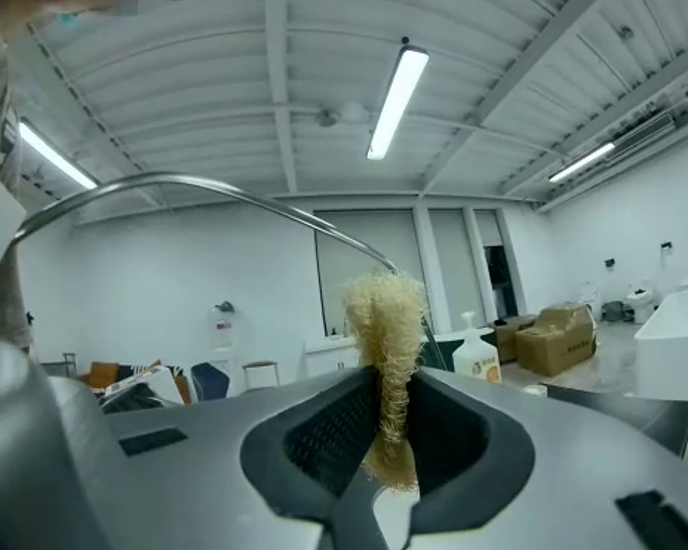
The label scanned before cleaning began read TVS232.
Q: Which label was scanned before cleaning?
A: The label scanned before cleaning was TVS232.
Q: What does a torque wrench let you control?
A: How tightly a fastener is turned
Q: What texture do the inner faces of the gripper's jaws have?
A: They have a fine, dotted, mesh-like texture.
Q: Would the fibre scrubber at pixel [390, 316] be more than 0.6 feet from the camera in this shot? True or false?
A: False.
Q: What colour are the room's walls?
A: The walls are white.
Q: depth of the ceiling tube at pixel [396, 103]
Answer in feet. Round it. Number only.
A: 5
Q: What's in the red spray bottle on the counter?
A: The spray bottle is white, not red.
